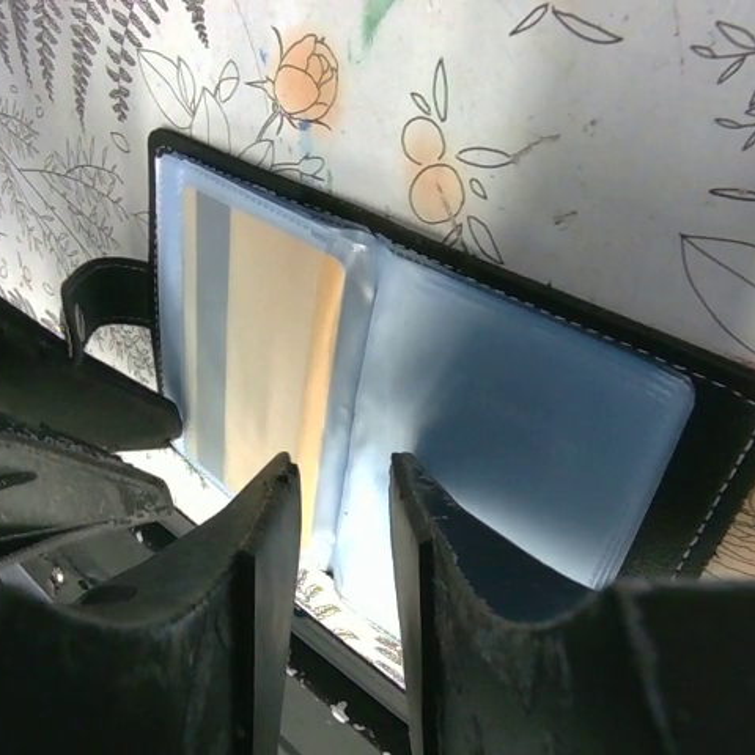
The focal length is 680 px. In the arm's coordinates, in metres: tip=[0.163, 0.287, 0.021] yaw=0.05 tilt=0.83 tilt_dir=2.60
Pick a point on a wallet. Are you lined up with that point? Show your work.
Wallet: pixel (362, 346)
Where the gripper would land if it went straight down: (371, 452)
Error right in the image ≈ -0.003 m
Error up in the image ≈ 0.025 m
Image right, in the arm's axes = (cos(yaw), sin(yaw)) = (cos(0.05), sin(0.05)) = (0.999, 0.050)
Image up, in the arm's axes = (-sin(yaw), cos(yaw)) = (-0.050, 0.999)
Move = error right * image right + error up * image up = -0.003 * (0.999, 0.050) + 0.025 * (-0.050, 0.999) = (-0.004, 0.025) m
Goal = tip + move = (0.163, 0.287) + (-0.004, 0.025) = (0.159, 0.312) m
Distance to move = sqrt((-0.004)^2 + 0.025^2) = 0.025 m
Lined up (within 0.02 m)? 0.025 >= 0.02, so no
